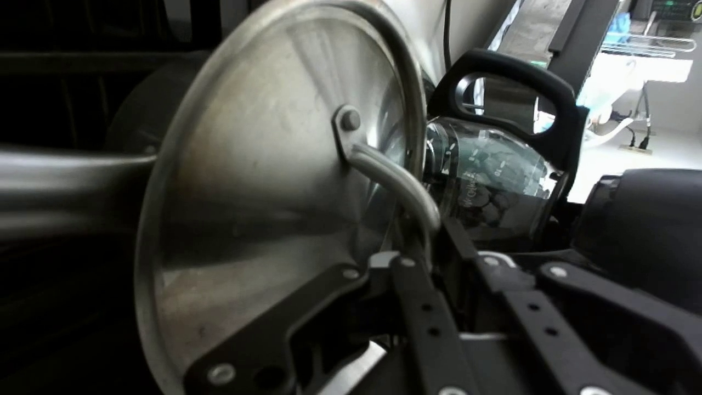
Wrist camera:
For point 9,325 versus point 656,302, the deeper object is point 9,325.
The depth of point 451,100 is 348 millimeters.
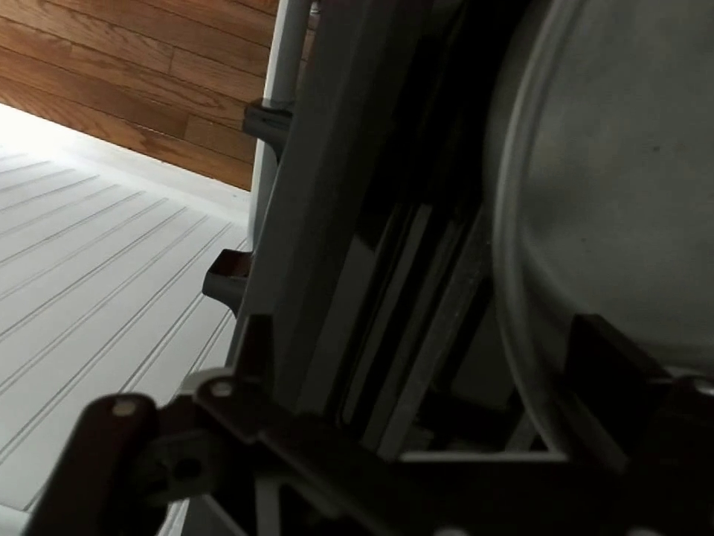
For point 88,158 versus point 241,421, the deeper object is point 88,158.
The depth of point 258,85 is 1126 millimeters.
